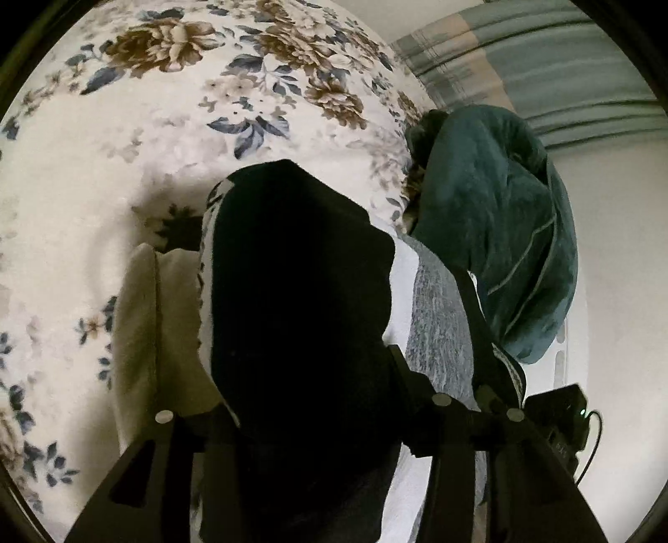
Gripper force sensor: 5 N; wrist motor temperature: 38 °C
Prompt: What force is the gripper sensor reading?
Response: 5 N

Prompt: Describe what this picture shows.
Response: A wide-angle view from above a black gripper shows several pieces of cloth, some dark and some striped, on a surface covered in flower-patterned fabric beside a pale wall.

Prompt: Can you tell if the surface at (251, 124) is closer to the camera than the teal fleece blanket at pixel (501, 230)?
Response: yep

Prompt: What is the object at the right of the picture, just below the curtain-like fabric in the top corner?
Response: A bundle of dark teal fabric

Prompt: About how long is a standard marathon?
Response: About 42 kilometres

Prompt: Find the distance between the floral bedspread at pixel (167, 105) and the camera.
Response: 18.4 cm

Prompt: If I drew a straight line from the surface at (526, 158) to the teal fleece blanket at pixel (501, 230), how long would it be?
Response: 35.5 cm

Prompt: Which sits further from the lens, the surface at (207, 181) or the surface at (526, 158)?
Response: the surface at (526, 158)

